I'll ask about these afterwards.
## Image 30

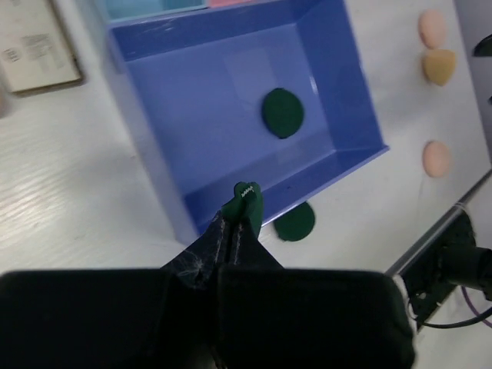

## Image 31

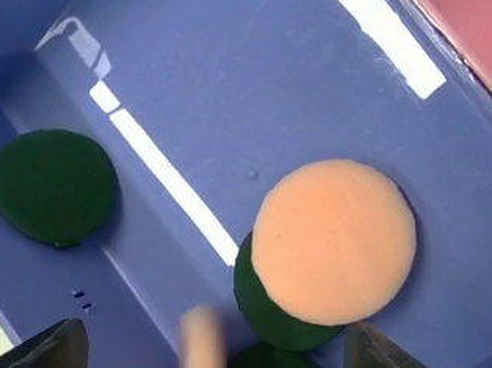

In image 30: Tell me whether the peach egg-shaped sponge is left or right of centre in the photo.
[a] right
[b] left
[a]
